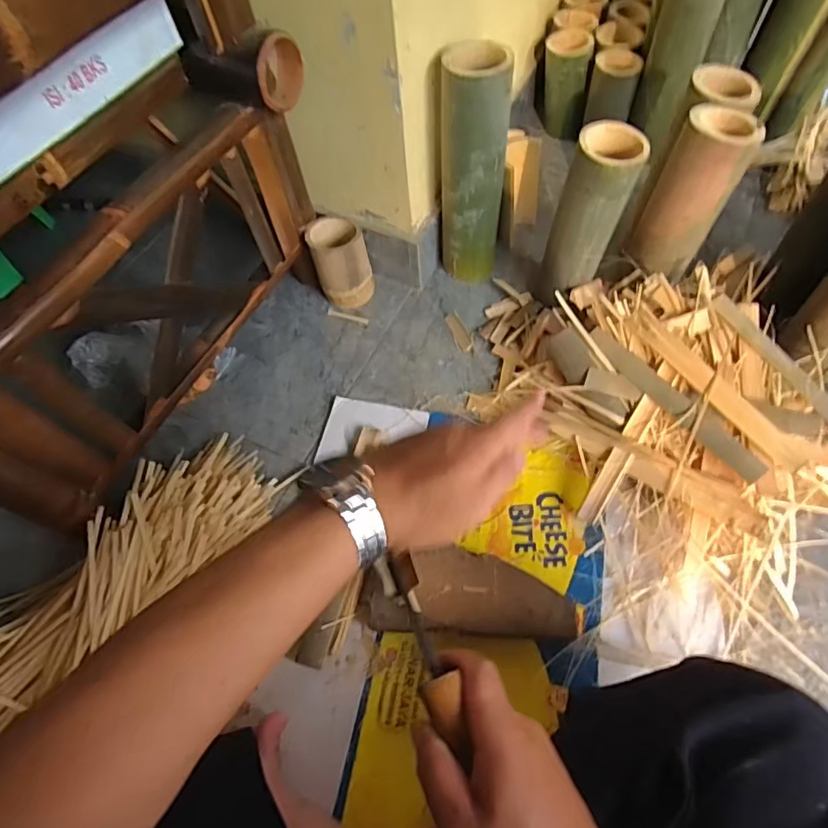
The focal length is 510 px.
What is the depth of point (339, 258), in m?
0.794
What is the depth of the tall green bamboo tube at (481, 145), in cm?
76.9
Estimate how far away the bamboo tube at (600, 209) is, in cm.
71.6
